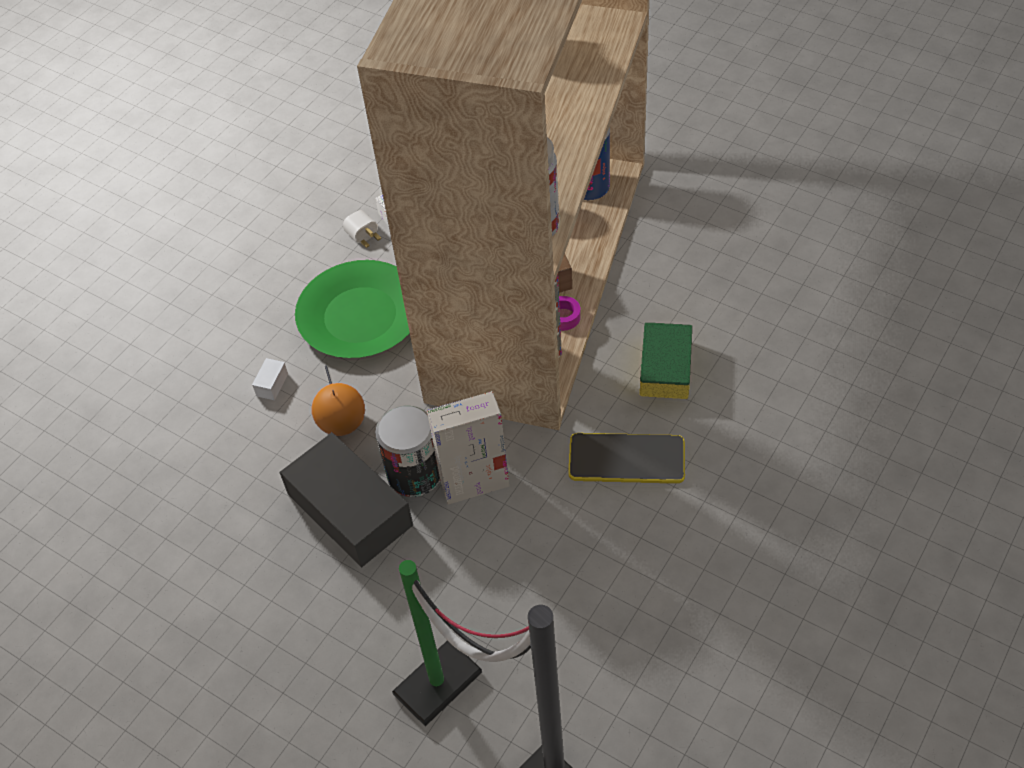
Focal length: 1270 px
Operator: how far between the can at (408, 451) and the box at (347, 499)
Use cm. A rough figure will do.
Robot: 10 cm
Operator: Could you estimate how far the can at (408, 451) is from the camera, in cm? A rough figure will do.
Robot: 157 cm
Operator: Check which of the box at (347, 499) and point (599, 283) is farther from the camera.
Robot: Point (599, 283)
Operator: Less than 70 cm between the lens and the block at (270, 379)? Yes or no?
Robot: No
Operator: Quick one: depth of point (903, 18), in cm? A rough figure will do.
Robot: 218 cm
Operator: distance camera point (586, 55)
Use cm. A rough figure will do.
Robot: 171 cm
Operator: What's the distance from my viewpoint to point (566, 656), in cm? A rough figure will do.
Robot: 151 cm
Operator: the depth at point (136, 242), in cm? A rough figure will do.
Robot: 197 cm
